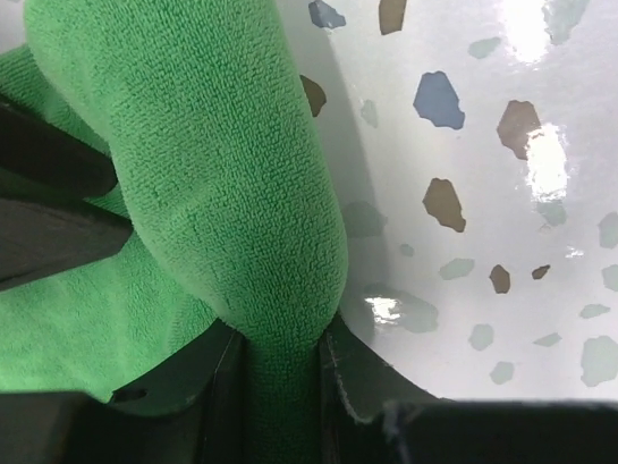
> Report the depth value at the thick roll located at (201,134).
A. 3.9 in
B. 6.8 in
A
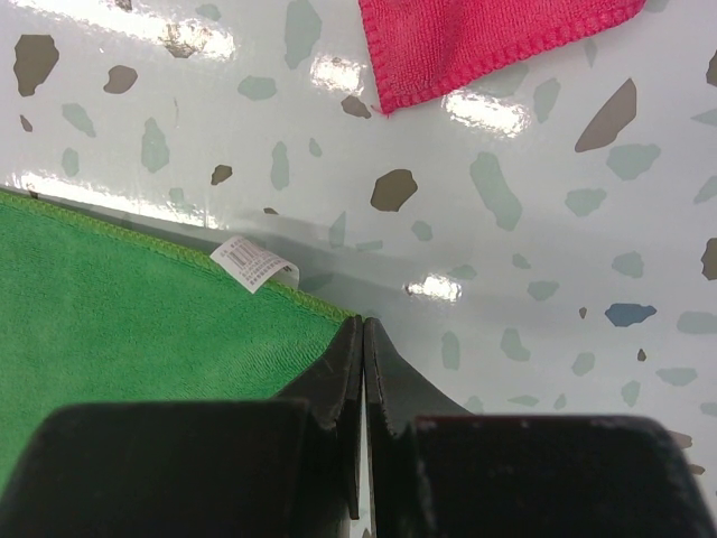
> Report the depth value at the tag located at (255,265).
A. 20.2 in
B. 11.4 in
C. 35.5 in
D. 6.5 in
D
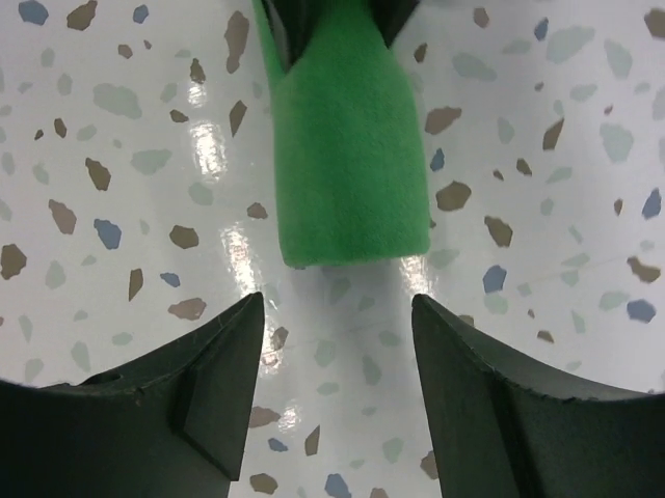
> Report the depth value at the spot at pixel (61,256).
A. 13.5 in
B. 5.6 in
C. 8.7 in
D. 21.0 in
C
